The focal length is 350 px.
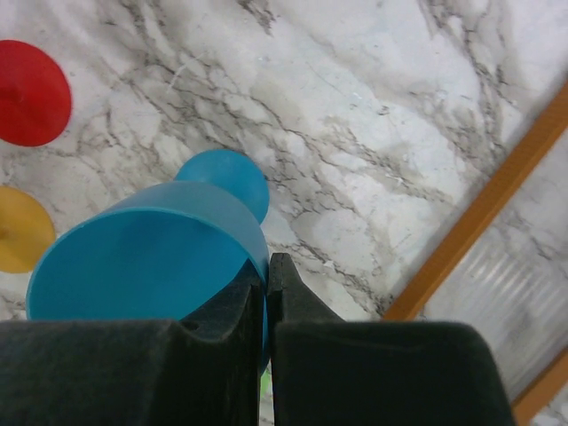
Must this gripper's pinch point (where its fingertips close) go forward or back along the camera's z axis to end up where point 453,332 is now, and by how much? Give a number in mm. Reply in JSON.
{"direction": "back", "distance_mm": 115}

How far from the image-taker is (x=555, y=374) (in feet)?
1.104

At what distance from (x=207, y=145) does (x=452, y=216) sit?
0.212 m

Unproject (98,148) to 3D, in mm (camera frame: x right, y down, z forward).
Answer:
(-146, -51, 270)

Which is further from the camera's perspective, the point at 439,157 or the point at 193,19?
the point at 439,157

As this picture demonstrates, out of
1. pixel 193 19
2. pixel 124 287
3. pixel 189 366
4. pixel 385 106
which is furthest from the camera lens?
pixel 385 106

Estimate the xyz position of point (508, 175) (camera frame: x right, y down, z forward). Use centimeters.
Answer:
(17.2, -3.0, 26.7)

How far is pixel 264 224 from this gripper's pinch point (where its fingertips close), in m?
0.144

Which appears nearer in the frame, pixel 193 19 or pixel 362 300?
pixel 193 19

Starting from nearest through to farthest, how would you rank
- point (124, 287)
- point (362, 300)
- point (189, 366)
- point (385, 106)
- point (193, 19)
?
point (189, 366) → point (124, 287) → point (193, 19) → point (385, 106) → point (362, 300)

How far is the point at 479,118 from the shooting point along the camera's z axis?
10.83 inches

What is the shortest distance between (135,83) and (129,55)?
20 mm

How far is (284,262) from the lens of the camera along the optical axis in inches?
4.98

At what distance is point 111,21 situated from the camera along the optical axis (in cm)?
24.7

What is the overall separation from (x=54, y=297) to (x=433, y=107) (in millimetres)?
272

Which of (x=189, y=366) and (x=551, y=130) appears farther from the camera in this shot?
(x=551, y=130)

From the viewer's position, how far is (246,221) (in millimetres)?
144

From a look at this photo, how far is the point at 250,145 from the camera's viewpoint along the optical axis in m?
0.274

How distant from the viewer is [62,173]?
27.4 cm

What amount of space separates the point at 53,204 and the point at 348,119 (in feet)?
0.808

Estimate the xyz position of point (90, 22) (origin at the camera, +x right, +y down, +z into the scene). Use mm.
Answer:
(-140, -137, 246)

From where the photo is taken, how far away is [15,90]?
9.88 inches

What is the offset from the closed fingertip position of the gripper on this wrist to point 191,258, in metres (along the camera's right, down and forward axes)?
(-0.043, 0.005, 0.034)

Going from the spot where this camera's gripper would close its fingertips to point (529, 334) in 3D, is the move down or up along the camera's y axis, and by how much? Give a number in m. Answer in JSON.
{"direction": "down", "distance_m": 0.096}

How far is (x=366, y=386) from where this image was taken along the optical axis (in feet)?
0.101

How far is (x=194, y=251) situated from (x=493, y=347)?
310mm

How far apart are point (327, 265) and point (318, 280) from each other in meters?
0.015
